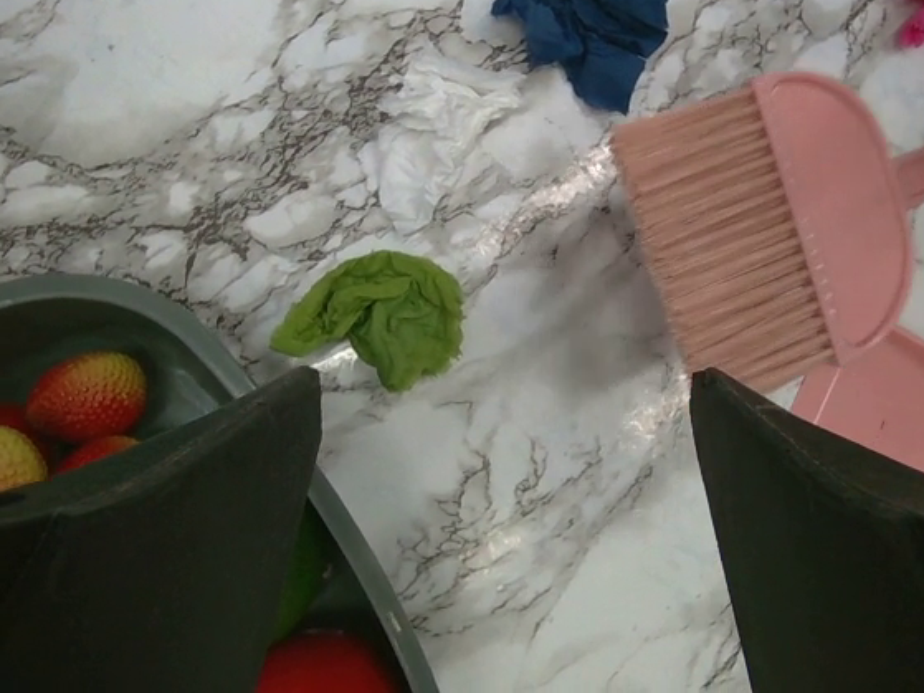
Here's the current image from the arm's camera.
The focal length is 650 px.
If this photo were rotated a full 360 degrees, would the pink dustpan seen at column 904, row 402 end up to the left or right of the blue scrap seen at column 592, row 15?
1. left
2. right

2.

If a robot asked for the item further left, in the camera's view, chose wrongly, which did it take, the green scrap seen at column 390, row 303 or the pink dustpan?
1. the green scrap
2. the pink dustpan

2.

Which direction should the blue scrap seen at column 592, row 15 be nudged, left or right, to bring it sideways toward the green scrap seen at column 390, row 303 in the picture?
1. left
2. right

1.

